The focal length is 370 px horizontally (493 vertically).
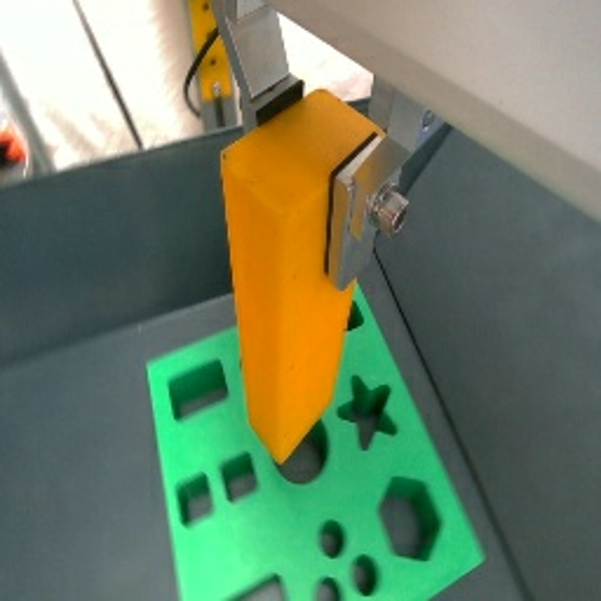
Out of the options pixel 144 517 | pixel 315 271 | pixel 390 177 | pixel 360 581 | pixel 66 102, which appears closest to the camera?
pixel 390 177

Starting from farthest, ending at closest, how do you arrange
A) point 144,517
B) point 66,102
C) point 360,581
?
point 66,102, point 144,517, point 360,581

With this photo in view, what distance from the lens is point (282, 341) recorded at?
149 mm

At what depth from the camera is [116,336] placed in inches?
16.71

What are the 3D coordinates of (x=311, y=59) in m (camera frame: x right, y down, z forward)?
(0.022, -0.228, 0.460)

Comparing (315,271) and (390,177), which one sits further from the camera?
(315,271)

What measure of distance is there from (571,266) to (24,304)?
0.533 m

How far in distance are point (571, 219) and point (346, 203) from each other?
0.326m

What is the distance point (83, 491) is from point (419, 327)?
0.377 meters

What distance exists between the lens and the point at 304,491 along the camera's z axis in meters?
0.310

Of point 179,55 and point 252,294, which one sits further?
point 179,55

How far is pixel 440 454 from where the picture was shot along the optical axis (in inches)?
14.85

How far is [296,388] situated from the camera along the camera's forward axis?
186 millimetres

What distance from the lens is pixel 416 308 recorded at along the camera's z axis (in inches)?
17.07

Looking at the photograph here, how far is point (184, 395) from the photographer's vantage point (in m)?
0.378

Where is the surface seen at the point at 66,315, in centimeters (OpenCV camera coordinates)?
(-24.8, 1.2, 39.7)

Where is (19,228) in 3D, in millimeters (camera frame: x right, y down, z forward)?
(-257, -51, 340)

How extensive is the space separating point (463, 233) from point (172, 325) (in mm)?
342

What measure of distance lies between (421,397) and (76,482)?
1.184 ft

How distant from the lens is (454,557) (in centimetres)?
29.2

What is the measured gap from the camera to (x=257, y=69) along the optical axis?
0.122 metres

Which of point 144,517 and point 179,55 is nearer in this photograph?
point 144,517

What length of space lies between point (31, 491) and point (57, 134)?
281 mm
